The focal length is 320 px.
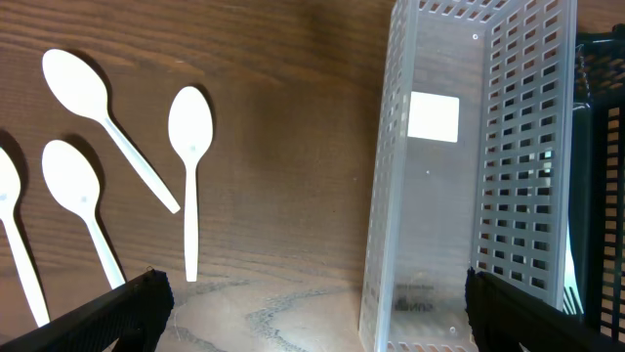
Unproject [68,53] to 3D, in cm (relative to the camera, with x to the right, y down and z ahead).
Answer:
(-21.4, -10.7, 27.4)

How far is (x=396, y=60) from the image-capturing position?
26.4cm

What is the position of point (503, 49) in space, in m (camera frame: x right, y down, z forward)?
(0.180, -0.120, 0.299)

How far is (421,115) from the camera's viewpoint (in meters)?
0.310

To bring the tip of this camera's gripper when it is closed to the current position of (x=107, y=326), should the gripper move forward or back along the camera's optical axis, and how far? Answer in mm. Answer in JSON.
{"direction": "back", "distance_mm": 26}

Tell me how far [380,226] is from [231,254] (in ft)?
0.436

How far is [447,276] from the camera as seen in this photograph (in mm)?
304

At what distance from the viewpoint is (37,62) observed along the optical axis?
274 millimetres

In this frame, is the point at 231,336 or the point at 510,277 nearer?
the point at 510,277

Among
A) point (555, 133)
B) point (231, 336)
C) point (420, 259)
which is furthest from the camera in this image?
point (420, 259)

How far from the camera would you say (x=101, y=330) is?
0.067m

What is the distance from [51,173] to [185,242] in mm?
126

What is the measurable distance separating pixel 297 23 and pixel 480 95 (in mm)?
196

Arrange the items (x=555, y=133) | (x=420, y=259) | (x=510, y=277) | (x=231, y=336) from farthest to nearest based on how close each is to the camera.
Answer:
1. (x=420, y=259)
2. (x=231, y=336)
3. (x=510, y=277)
4. (x=555, y=133)

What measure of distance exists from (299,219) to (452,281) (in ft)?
0.524

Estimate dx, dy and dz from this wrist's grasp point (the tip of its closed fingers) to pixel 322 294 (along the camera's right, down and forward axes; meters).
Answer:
(0.009, 0.075, 0.195)

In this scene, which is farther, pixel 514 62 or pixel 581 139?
pixel 581 139

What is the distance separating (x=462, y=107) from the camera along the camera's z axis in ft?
1.039

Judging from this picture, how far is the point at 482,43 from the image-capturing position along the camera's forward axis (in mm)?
323

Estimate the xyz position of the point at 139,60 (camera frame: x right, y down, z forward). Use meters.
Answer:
(-0.159, -0.105, 0.285)

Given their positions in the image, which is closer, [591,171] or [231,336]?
[231,336]

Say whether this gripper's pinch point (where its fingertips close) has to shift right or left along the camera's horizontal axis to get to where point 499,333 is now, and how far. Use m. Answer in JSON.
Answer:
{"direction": "right", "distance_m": 0.048}

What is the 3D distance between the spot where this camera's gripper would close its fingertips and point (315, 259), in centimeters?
20.1

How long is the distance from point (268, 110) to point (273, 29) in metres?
0.078

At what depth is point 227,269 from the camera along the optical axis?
0.282 m

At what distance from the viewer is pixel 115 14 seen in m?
0.285

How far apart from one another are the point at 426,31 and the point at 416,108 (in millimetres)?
79
